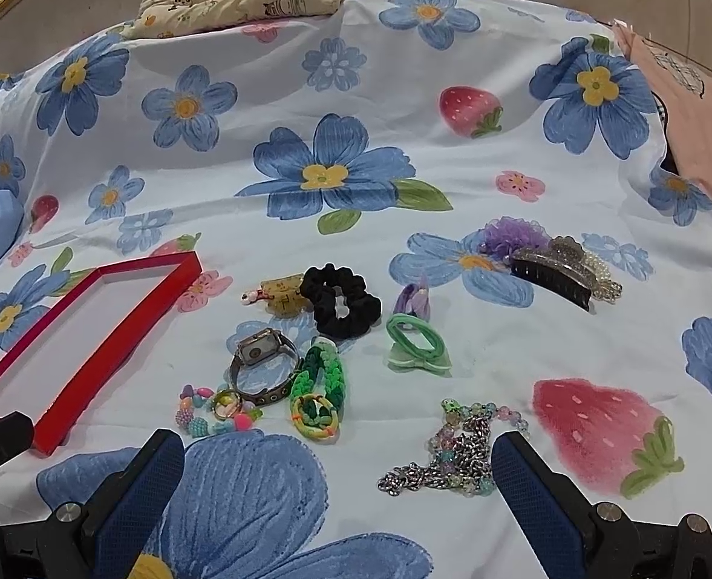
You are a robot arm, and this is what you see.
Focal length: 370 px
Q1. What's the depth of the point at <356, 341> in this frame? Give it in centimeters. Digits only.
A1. 29.4

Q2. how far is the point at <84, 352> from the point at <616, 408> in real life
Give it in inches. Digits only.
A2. 19.5

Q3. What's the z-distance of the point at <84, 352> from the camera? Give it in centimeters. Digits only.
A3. 32.6

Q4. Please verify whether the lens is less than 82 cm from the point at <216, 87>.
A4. Yes

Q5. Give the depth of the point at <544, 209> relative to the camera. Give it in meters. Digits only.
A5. 0.483

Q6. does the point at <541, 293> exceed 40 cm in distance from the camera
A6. No

